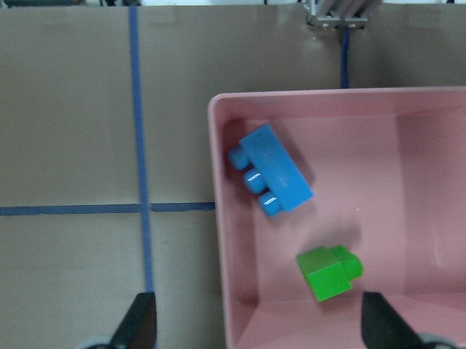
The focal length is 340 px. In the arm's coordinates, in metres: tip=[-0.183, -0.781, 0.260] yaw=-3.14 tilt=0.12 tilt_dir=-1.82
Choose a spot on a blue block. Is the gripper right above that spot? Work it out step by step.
Blue block: at (274, 174)
Spot straight below the gripper: (241, 224)
Error right in the picture ≈ 0.036 m
Error up in the picture ≈ 0.059 m
Picture right, in the arm's axes = (cos(yaw), sin(yaw)) = (cos(-3.14), sin(-3.14)) = (-1.000, -0.002)
Picture up, in the arm's axes = (-sin(yaw), cos(yaw)) = (0.002, -1.000)
Move = error right × picture right + error up × picture up = 0.036 × (-1.000, -0.002) + 0.059 × (0.002, -1.000) = (-0.036, -0.059) m
Goal = tip + move = (-0.183, -0.781) + (-0.036, -0.059) = (-0.219, -0.840) m
Distance to move = √((-0.036)² + (-0.059)²) = 0.069 m
Lined up (within 0.02 m)? 0.069 ≥ 0.02, so no
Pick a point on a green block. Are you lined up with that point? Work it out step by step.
Green block: at (329, 269)
Spot straight below the gripper: (241, 224)
Error right in the picture ≈ 0.088 m
Error up in the picture ≈ -0.040 m
Picture right, in the arm's axes = (cos(yaw), sin(yaw)) = (cos(-3.14), sin(-3.14)) = (-1.000, -0.002)
Picture up, in the arm's axes = (-sin(yaw), cos(yaw)) = (0.002, -1.000)
Move = error right × picture right + error up × picture up = 0.088 × (-1.000, -0.002) + (-0.040) × (0.002, -1.000) = (-0.088, 0.040) m
Goal = tip + move = (-0.183, -0.781) + (-0.088, 0.040) = (-0.271, -0.741) m
Distance to move = √((-0.088)² + 0.040²) = 0.097 m
Lined up (within 0.02 m)? 0.097 ≥ 0.02, so no
